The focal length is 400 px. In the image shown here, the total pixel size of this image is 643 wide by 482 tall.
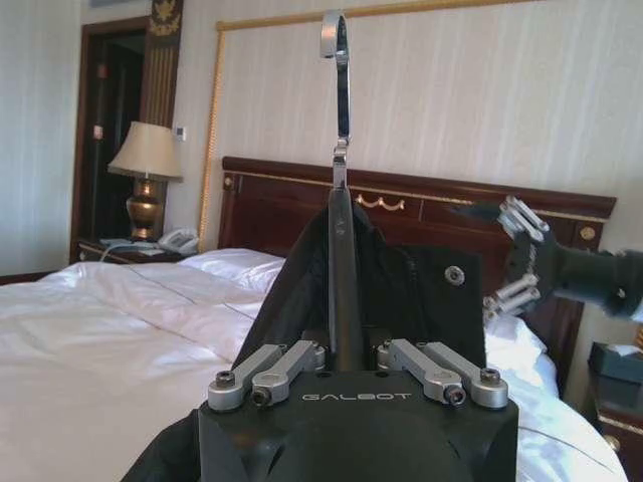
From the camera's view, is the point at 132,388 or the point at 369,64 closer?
the point at 132,388

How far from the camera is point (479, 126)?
173.1 centimetres

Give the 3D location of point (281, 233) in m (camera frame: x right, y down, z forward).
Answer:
(-0.237, -0.075, 2.220)

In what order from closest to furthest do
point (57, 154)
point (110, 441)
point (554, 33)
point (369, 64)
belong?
1. point (110, 441)
2. point (554, 33)
3. point (369, 64)
4. point (57, 154)

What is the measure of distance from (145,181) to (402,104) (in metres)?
1.640

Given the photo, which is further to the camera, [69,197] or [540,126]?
[69,197]

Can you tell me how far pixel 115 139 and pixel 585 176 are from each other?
3.474 m

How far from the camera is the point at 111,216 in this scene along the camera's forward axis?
3.487 metres

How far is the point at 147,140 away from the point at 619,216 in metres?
2.408

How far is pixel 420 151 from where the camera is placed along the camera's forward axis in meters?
1.861

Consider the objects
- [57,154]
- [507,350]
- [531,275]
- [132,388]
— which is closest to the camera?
[531,275]

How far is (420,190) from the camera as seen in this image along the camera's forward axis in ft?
5.941

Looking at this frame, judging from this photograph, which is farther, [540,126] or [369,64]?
[369,64]

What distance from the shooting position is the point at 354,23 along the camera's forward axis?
2.003m

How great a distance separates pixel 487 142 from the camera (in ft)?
5.635

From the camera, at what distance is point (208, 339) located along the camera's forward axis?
1.079m

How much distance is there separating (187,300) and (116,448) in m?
0.675

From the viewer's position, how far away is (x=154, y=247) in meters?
2.332

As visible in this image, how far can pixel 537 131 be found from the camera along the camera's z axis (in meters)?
1.623

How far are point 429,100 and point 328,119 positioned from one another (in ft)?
1.752

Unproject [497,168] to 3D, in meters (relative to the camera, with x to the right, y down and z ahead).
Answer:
(0.747, -0.340, 1.702)

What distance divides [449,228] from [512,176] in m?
0.338

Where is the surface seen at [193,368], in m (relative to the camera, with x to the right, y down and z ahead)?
(-0.313, 0.290, 0.943)
